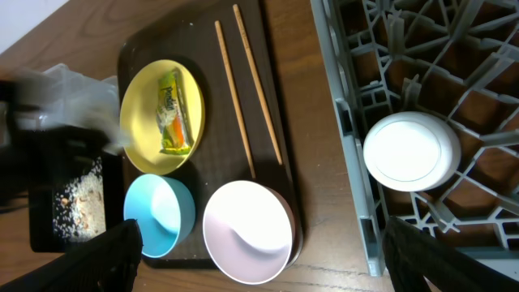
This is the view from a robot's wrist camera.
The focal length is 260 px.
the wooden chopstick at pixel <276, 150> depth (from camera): 33.7cm
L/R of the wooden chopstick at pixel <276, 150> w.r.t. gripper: right
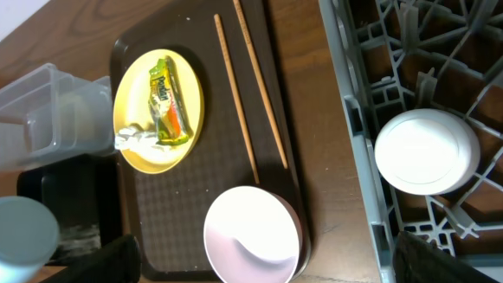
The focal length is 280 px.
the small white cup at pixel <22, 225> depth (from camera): 34.5cm
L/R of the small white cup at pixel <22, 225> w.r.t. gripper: left
